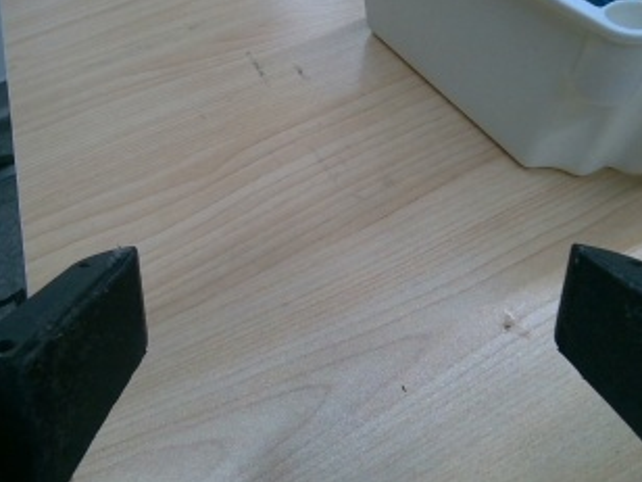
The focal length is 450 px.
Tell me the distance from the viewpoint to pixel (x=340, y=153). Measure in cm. It's roughly 22.2 cm from the lens.
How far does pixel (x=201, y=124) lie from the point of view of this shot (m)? The depth is 0.246 m.
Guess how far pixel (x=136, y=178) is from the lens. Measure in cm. Roughly 22.7 cm.
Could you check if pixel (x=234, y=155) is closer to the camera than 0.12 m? No
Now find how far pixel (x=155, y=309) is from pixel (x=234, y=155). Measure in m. 0.089 m
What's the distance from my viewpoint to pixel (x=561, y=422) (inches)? 5.7 in or so.
